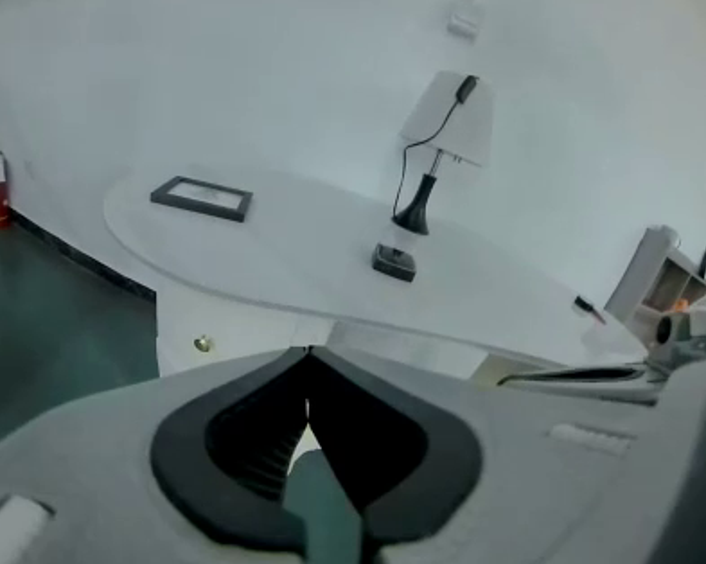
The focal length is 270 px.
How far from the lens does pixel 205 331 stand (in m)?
0.379

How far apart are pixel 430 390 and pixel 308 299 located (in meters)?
0.238

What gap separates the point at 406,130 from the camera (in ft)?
1.732

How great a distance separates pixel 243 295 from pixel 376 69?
69.8cm

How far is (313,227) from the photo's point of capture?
1.539ft

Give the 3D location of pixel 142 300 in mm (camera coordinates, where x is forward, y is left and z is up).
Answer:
(1039, 940, -131)

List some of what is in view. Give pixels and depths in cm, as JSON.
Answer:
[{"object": "drawer", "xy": [245, 327], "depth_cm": 38.1}, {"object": "knob", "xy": [203, 343], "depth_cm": 37.9}]

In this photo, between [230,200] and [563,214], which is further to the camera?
[563,214]

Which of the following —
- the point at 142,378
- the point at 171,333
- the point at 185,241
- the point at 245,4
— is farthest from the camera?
the point at 142,378

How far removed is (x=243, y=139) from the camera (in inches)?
27.23

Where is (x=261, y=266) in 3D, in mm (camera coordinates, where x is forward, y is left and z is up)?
(319, 111, 16)

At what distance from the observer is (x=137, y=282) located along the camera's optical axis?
0.990 metres

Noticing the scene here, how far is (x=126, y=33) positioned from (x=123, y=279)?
1.031m

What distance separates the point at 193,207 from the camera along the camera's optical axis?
357 mm

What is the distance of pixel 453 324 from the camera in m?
0.364

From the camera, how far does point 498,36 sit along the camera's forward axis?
53.7 cm

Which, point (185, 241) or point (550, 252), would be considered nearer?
point (185, 241)

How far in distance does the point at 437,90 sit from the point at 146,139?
92.7cm
